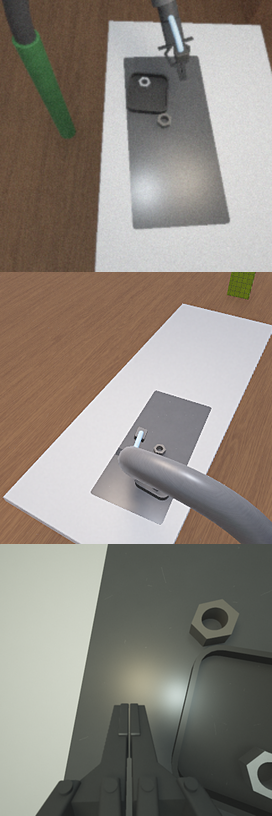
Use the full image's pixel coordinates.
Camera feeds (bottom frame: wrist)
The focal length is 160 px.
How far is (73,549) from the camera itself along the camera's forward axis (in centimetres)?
24.3

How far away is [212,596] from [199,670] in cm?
8.9

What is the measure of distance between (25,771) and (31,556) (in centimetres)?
32.2

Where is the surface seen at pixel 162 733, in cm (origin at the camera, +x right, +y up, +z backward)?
(2.7, -5.6, -16.7)

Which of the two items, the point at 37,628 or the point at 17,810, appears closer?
the point at 17,810

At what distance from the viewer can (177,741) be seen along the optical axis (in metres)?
0.144

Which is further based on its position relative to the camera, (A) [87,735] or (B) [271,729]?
(A) [87,735]

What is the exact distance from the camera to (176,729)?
16.4 cm

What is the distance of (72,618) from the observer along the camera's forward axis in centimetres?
22.0

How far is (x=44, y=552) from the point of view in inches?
10.05

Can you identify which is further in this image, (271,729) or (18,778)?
(18,778)

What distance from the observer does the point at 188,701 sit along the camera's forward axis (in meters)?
0.149

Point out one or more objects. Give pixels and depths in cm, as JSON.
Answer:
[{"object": "nut", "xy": [218, 614], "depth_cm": 16.7}, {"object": "tray", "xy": [227, 726], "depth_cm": 15.2}]

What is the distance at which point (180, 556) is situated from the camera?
0.656 ft

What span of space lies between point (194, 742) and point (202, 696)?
4.7cm

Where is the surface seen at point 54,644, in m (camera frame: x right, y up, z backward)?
(-0.112, 0.049, -0.218)

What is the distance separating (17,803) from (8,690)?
14.1cm

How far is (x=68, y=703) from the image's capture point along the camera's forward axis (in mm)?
198
